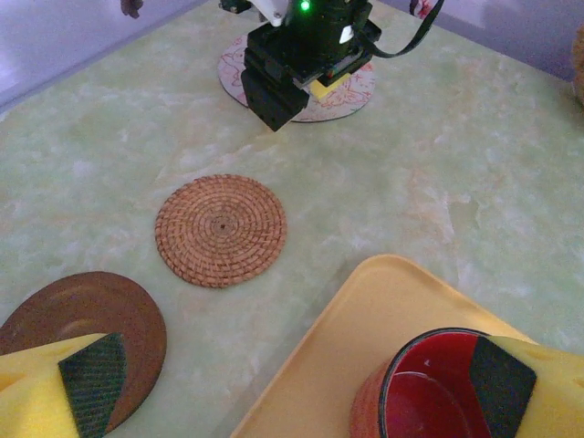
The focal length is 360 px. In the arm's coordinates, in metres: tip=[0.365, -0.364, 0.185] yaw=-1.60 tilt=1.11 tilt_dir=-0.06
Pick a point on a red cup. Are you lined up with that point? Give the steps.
Red cup: at (418, 396)
Spot straight below the gripper: (280, 406)
Gap right in the image: about 0.090 m
Gap up in the image: about 0.008 m
Image right, in the arm's axes = (cos(yaw), sin(yaw)) = (cos(-1.60), sin(-1.60)) = (-0.029, -1.000)
Image up, in the arm's axes = (-sin(yaw), cos(yaw)) = (1.000, -0.029)
Move = gap right * image right + gap up * image up = 0.090 * (-0.029, -1.000) + 0.008 * (1.000, -0.029) = (0.005, -0.090) m
Target = tip + move = (0.365, -0.364) + (0.005, -0.090) = (0.370, -0.454) m
Distance to move = sqrt(0.005^2 + (-0.090)^2) = 0.090 m
Lined up (within 0.02 m)? 0.090 >= 0.02, so no
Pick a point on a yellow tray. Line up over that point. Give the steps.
Yellow tray: at (390, 301)
Spot straight below the gripper: (280, 406)
Gap right in the image: about 0.081 m
Gap up in the image: about 0.074 m
Image right, in the arm's axes = (cos(yaw), sin(yaw)) = (cos(-1.60), sin(-1.60)) = (-0.029, -1.000)
Image up, in the arm's axes = (-sin(yaw), cos(yaw)) = (1.000, -0.029)
Move = gap right * image right + gap up * image up = 0.081 * (-0.029, -1.000) + 0.074 * (1.000, -0.029) = (0.072, -0.083) m
Target = tip + move = (0.365, -0.364) + (0.072, -0.083) = (0.437, -0.447) m
Distance to move = sqrt(0.072^2 + (-0.083)^2) = 0.110 m
Lined up before the move (within 0.02 m)? 0.110 >= 0.02, so no
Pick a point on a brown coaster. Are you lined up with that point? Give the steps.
Brown coaster: at (220, 232)
Spot straight below the gripper: (280, 406)
Gap right in the image: about -0.054 m
Gap up in the image: about 0.126 m
Image right, in the arm's axes = (cos(yaw), sin(yaw)) = (cos(-1.60), sin(-1.60)) = (-0.029, -1.000)
Image up, in the arm's axes = (-sin(yaw), cos(yaw)) = (1.000, -0.029)
Move = gap right * image right + gap up * image up = -0.054 * (-0.029, -1.000) + 0.126 * (1.000, -0.029) = (0.128, 0.050) m
Target = tip + move = (0.365, -0.364) + (0.128, 0.050) = (0.493, -0.314) m
Distance to move = sqrt(0.128^2 + 0.050^2) = 0.137 m
Lined up (within 0.02 m)? 0.137 >= 0.02, so no
